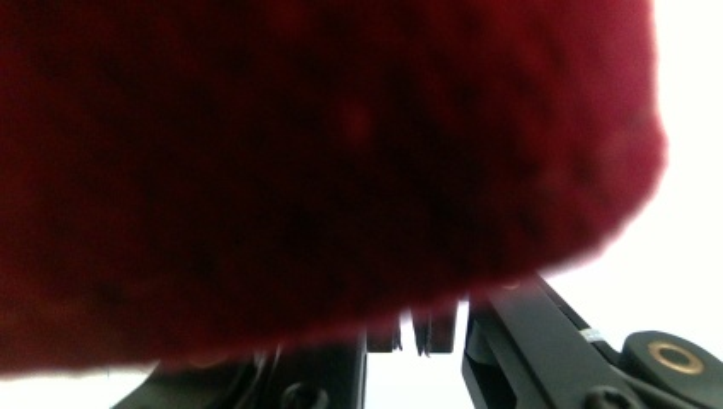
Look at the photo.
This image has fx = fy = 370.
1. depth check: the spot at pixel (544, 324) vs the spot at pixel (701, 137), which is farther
the spot at pixel (701, 137)
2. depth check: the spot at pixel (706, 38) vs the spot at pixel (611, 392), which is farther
the spot at pixel (706, 38)
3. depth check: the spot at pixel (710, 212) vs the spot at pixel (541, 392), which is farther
the spot at pixel (710, 212)
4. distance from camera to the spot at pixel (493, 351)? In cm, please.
6.1cm
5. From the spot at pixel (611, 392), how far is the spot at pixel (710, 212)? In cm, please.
21.6cm
